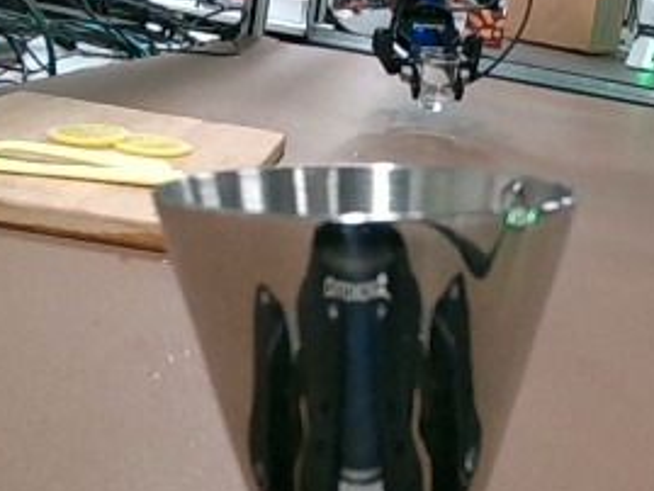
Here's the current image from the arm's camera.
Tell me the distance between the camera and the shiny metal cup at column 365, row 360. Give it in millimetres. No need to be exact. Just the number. 108
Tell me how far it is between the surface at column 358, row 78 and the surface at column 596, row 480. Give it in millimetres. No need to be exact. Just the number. 1161
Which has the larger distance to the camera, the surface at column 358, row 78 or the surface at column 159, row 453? surface at column 358, row 78
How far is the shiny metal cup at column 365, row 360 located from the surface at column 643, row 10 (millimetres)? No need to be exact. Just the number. 3045
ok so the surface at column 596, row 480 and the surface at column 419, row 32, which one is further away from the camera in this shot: surface at column 419, row 32
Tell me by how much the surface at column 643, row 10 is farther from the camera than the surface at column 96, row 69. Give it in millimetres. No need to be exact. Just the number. 1709
